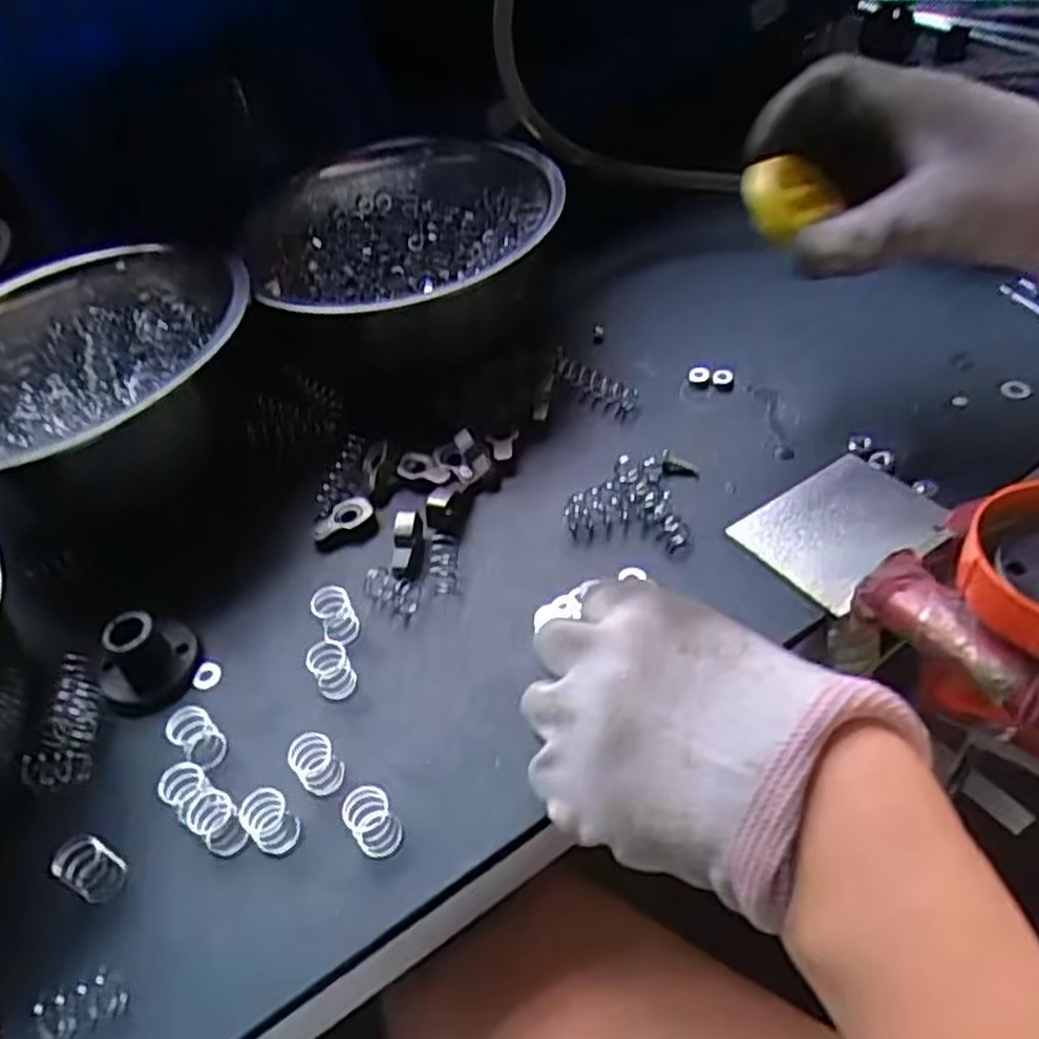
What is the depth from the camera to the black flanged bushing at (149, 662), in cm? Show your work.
Edges: (141, 610), (141, 714)
Real span parallel to the image plane ≈ 4.2 cm
Span in the image = 714 - 610 = 104 px
Focal length ≈ 830 px
Depth = focal length · real span / span in the image = 830 · 4.2 / 104 = 33.5 cm
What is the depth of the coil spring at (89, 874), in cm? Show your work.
Edges: (61, 846), (120, 892)
Real span parallel to the image plane ≈ 2.5 cm
Span in the image = √((120 - 61)² + (892 - 846)²) = 75 px
Depth = focal length · real span / span in the image = 830 · 2.5 / 75 = 27.7 cm
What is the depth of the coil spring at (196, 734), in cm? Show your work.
Edges: (174, 712), (222, 762)
Real span parallel to the image plane ≈ 2.6 cm
Span in the image = √((222 - 174)² + (762 - 712)²) = 69 px
Depth = focal length · real span / span in the image = 830 · 2.6 / 69 = 31.3 cm
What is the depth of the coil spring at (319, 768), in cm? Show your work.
Edges: (299, 735), (333, 795)
Real span parallel to the image plane ≈ 2.5 cm
Span in the image = √((333 - 299)² + (795 - 735)²) = 69 px
Depth = focal length · real span / span in the image = 830 · 2.5 / 69 = 30.1 cm
